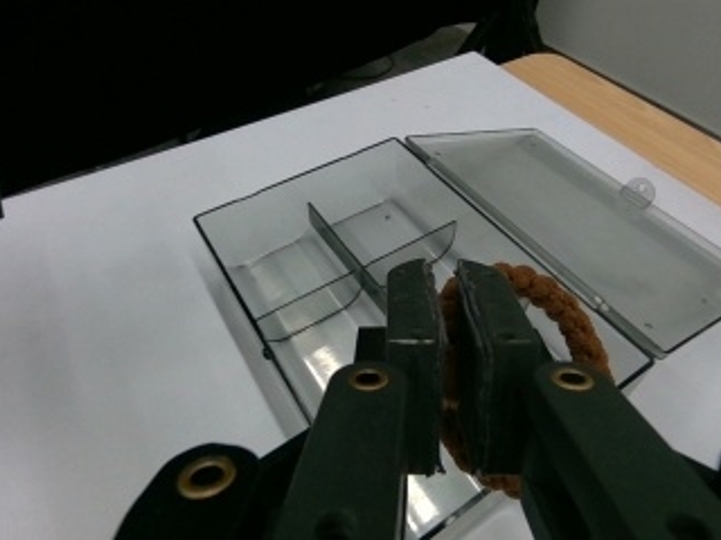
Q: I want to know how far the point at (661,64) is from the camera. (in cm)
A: About 123.5 cm
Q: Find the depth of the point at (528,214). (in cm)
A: About 29.1 cm
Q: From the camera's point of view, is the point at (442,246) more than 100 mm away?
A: Yes
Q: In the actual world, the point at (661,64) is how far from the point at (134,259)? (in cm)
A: About 143.1 cm
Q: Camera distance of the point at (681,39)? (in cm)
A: About 116.5 cm
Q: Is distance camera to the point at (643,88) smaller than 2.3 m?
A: Yes
